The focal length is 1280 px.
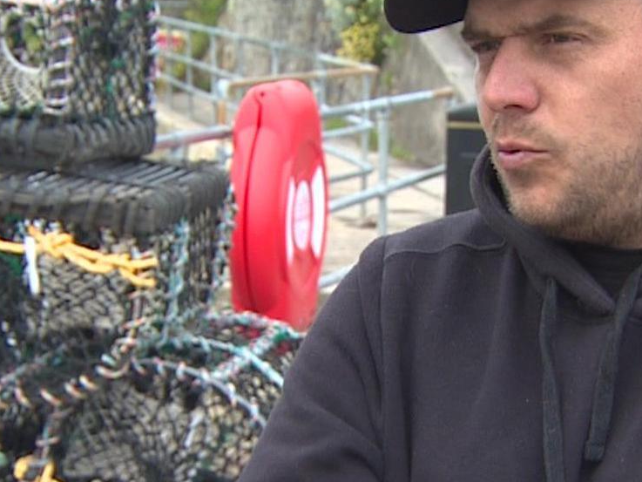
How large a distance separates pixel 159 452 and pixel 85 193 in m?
0.59

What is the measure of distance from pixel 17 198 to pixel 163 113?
1090cm

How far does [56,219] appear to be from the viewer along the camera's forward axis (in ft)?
9.11

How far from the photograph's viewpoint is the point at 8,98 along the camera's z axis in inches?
116

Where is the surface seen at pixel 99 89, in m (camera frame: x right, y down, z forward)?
(-0.51, -0.35, 2.94)

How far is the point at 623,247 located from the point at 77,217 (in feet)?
4.72

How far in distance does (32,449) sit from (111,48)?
960 millimetres

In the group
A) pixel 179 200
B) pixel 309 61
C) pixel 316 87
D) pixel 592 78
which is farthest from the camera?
pixel 309 61

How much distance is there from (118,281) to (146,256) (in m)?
0.19

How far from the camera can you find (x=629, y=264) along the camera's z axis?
5.30ft

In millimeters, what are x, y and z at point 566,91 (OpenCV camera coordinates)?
(298, -180, 1538)

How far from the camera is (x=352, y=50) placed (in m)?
13.1

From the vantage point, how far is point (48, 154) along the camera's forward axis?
287cm

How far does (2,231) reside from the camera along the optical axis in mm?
2884

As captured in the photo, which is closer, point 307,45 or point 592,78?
point 592,78

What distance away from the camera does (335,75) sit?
6813mm

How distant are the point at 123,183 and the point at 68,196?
0.15 m

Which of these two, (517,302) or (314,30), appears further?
(314,30)

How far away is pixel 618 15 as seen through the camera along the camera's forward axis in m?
1.50

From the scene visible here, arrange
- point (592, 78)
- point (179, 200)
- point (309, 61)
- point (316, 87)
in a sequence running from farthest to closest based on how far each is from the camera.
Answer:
point (309, 61)
point (316, 87)
point (179, 200)
point (592, 78)

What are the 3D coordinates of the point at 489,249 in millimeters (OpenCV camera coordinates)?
(230, 12, 1737)

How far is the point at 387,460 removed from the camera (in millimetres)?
1677

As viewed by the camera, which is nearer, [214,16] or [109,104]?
[109,104]
